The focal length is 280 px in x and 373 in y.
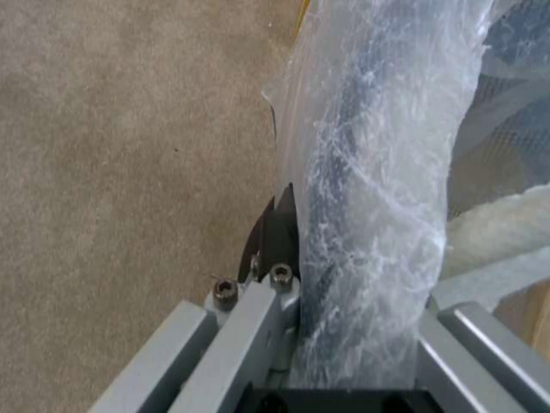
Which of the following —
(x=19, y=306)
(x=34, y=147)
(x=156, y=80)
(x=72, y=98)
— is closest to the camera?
(x=19, y=306)

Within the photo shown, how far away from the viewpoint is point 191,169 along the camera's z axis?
416 millimetres

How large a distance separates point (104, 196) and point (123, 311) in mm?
121

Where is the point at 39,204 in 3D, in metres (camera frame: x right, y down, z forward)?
(-0.292, -0.004, 0.344)

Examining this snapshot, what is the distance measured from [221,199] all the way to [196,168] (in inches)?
2.12

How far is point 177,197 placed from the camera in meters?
0.39

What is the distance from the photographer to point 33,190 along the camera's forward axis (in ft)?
1.14

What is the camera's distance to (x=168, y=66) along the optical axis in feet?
1.56

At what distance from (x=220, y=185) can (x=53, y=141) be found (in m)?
0.23

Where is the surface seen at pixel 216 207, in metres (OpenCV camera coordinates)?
(-0.084, -0.002, 0.404)

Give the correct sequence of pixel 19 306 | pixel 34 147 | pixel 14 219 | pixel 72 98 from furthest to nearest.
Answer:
1. pixel 72 98
2. pixel 34 147
3. pixel 14 219
4. pixel 19 306

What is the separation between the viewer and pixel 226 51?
526 millimetres

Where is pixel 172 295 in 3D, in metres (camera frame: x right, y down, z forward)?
(-0.126, 0.080, 0.345)

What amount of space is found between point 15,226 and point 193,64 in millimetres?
311

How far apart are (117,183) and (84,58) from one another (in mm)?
187

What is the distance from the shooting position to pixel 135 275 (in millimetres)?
342

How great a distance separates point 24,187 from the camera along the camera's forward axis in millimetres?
347

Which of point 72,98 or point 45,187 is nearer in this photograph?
point 45,187

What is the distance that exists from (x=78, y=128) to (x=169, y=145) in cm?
12.5

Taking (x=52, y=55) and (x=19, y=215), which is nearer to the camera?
(x=19, y=215)

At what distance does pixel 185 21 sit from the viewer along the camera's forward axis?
527mm

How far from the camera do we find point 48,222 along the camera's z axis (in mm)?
339

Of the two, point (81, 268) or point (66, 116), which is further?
point (66, 116)
